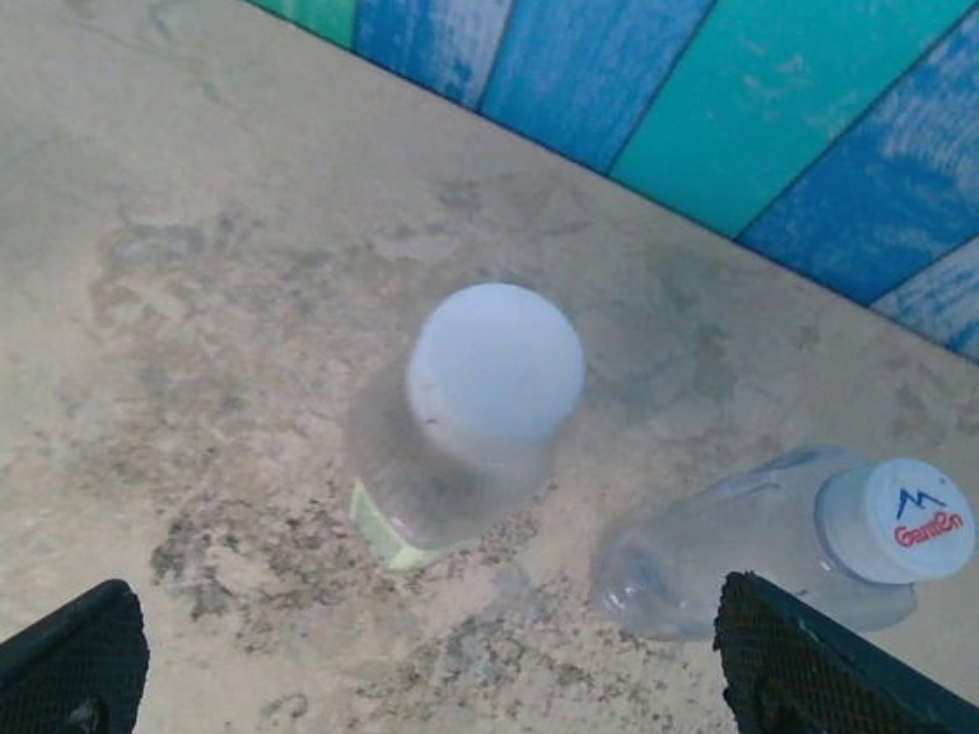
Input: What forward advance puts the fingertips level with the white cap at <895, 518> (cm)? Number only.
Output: 7.2
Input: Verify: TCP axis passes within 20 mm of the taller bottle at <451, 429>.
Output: Yes.
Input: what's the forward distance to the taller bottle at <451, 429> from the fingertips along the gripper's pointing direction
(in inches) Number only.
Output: 2.5
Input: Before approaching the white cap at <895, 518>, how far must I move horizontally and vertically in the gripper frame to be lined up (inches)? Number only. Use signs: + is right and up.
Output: +4.8, -1.6
